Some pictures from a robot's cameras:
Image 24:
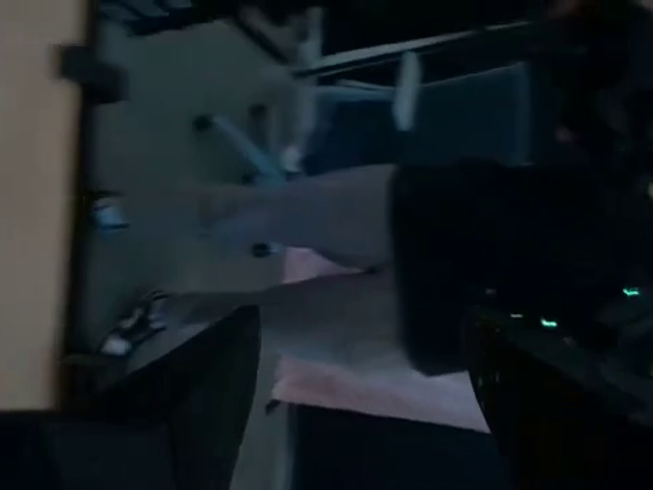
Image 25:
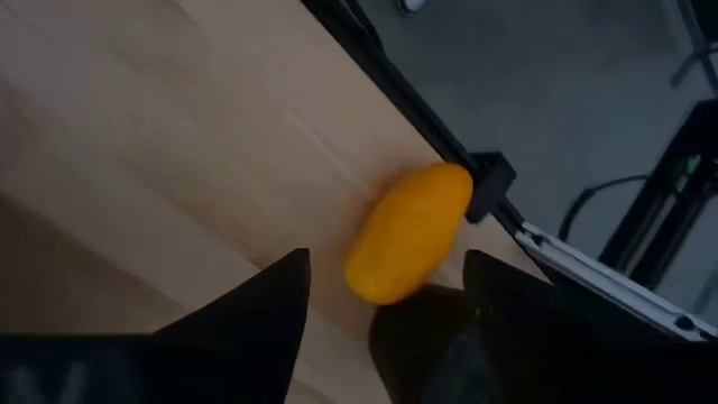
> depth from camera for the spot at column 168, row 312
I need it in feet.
0.7 ft
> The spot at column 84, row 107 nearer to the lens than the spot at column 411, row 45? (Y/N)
Y
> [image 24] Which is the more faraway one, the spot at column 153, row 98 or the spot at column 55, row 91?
the spot at column 153, row 98
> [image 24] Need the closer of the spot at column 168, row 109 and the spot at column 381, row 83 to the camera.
the spot at column 168, row 109
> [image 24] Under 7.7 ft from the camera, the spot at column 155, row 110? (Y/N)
Y
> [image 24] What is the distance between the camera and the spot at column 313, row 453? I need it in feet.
7.9 ft
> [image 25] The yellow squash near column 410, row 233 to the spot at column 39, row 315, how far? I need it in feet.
0.7 ft
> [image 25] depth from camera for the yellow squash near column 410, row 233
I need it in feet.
0.7 ft
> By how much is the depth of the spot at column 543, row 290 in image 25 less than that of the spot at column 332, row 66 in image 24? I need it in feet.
6.8 ft
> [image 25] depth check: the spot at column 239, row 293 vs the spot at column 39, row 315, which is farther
the spot at column 39, row 315
